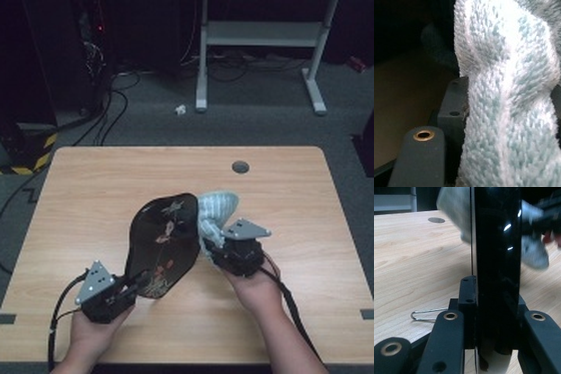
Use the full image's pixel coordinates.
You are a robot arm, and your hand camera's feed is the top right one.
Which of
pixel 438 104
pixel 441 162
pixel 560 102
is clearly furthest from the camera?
pixel 438 104

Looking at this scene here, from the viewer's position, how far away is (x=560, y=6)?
80 mm

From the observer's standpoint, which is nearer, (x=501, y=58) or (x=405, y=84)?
(x=501, y=58)

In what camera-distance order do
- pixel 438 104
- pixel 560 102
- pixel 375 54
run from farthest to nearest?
pixel 375 54 > pixel 438 104 > pixel 560 102

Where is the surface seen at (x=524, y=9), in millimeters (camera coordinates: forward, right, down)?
(76, 18, -26)

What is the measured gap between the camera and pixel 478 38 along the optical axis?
76 millimetres

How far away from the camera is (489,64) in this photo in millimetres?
75

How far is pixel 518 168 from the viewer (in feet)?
0.215

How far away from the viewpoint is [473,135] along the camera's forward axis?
72 mm

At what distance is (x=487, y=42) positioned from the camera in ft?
0.243

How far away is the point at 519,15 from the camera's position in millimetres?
73

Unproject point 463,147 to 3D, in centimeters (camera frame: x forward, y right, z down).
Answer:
(7.4, -0.1, 1.6)

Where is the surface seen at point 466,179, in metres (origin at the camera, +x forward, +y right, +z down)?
(0.070, 0.000, 0.024)

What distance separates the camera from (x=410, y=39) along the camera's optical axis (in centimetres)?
28.6

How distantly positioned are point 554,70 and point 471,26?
1.16 inches

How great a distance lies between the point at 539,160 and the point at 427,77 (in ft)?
0.639

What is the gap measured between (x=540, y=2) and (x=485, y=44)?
0.023 meters

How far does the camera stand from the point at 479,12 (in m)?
0.075

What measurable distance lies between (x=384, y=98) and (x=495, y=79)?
0.595 ft

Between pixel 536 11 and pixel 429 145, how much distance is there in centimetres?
5.4

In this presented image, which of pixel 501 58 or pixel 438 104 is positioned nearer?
pixel 501 58

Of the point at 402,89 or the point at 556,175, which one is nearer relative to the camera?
the point at 556,175
